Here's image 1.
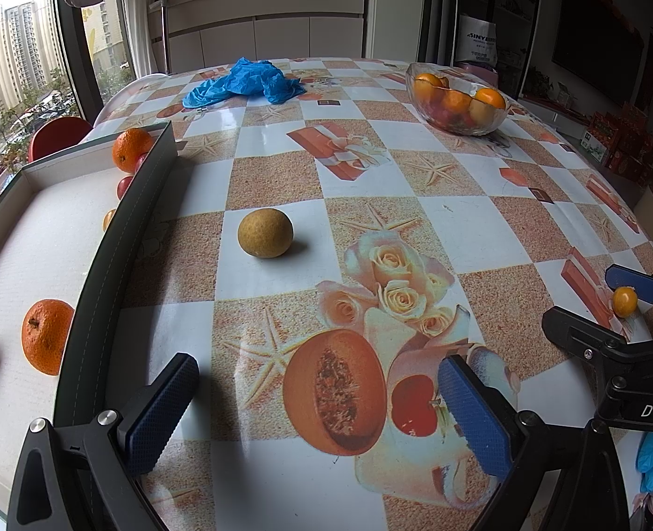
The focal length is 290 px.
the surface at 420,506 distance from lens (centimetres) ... 7.5
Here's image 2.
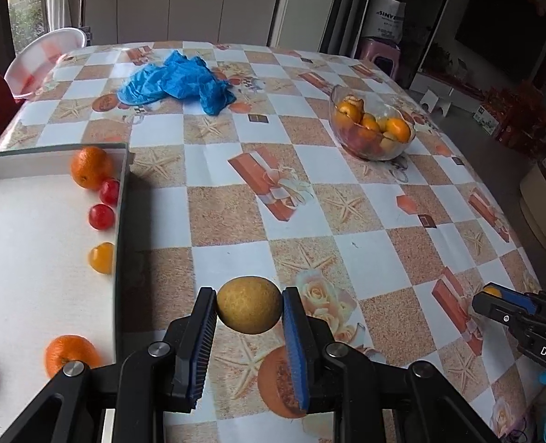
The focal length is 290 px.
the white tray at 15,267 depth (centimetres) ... 15.6
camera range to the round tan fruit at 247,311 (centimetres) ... 10.5
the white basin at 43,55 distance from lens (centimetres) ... 76.1
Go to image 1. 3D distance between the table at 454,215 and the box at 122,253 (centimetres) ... 20.2
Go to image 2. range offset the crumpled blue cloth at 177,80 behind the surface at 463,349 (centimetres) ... 12.1
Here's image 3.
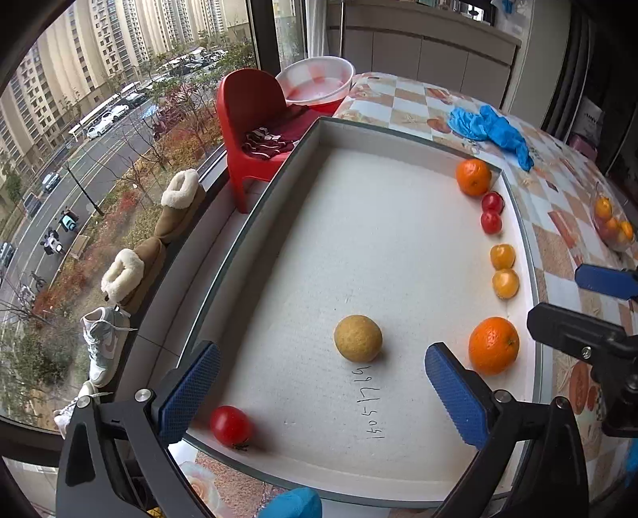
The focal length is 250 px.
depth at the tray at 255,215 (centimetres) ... 15.5
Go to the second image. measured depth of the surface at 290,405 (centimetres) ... 16.0
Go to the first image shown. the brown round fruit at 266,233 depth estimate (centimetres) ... 13.3
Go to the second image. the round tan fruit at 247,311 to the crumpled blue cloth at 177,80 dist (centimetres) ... 33.5
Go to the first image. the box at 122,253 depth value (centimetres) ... 12.8
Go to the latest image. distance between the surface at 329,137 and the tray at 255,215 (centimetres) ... 14.7
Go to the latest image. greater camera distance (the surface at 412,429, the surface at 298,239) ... surface at 298,239
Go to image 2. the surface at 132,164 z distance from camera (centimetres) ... 25.8
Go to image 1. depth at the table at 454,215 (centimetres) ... 17.4
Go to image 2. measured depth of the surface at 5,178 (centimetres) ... 19.8
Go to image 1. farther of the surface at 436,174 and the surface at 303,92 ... surface at 303,92
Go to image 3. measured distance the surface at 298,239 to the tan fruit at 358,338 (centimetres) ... 9.2
